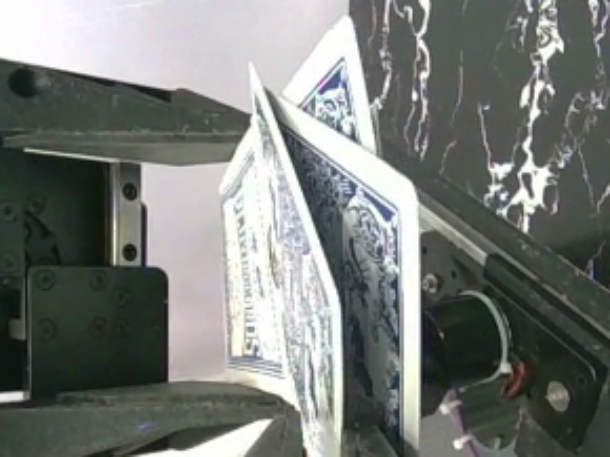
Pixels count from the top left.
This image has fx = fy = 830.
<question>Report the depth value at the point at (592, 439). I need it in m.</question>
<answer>Roughly 0.507 m</answer>
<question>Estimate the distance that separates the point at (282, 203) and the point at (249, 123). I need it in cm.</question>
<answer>Roughly 4.5 cm</answer>
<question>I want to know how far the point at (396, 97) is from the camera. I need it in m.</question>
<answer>Roughly 0.659 m</answer>
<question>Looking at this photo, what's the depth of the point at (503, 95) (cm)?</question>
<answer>Roughly 54.0 cm</answer>
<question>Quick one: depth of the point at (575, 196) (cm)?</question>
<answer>Roughly 49.2 cm</answer>
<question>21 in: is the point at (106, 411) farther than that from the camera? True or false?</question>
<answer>False</answer>
